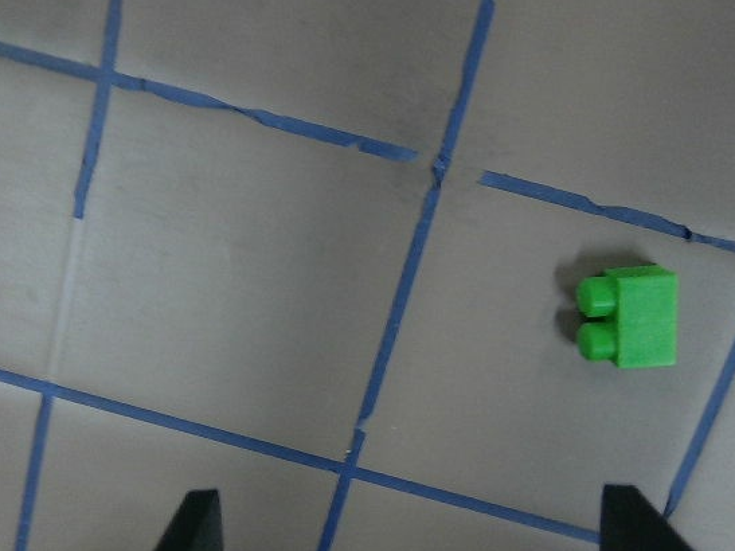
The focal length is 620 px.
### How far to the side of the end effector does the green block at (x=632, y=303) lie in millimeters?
right 163

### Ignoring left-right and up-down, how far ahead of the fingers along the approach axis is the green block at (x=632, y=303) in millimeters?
250

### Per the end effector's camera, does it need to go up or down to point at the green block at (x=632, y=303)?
up

